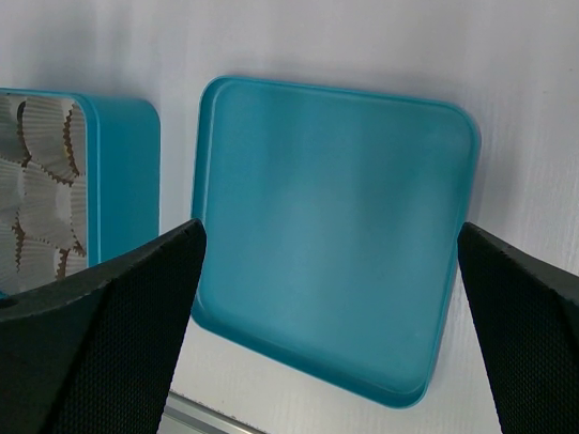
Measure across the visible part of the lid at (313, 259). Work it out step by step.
True span ≈ 18.7 cm
Endpoints: (293, 366), (347, 90)
Span in pixels = √((347 − 293)² + (366 − 90)²) = 281 px
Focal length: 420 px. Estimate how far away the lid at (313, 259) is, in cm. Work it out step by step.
Depth = focal length × true span ÷ span in pixels = 420 × 18.7 ÷ 281 = 28.0 cm
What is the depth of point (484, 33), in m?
0.221
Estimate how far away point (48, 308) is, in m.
0.073
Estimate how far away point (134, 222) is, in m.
0.305
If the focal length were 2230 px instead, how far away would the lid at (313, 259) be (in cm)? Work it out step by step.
Depth = focal length × true span ÷ span in pixels = 2230 × 18.7 ÷ 281 = 148.4 cm
